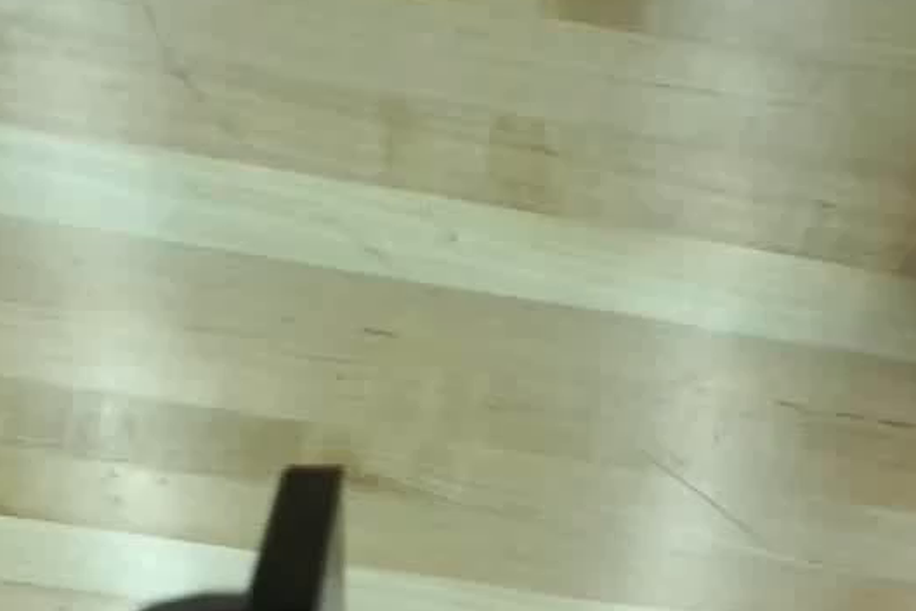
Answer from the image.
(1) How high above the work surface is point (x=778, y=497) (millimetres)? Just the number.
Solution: 0
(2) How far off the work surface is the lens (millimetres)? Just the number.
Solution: 319
